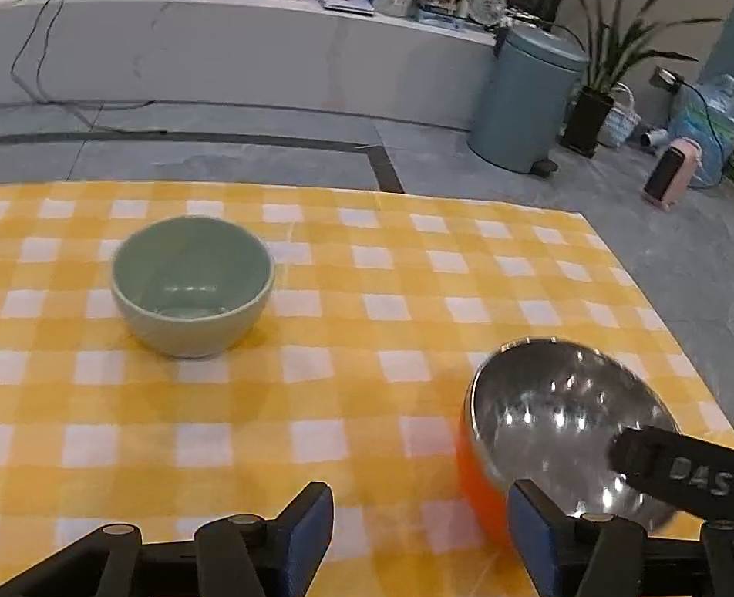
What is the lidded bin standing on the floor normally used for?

It is normally used for holding rubbish.

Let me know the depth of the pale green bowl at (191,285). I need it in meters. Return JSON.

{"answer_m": 0.362}

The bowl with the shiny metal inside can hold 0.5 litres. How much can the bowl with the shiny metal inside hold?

It can hold 0.5 litres.

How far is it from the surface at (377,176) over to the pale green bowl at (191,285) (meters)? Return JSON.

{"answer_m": 1.092}

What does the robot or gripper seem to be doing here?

It seems to be getting ready to pick up or move one of the bowls on the table.

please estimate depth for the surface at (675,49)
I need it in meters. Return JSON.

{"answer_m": 1.910}

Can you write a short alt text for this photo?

A gripper reaches over a yellow and white checked tablecloth with two empty bowls on it.

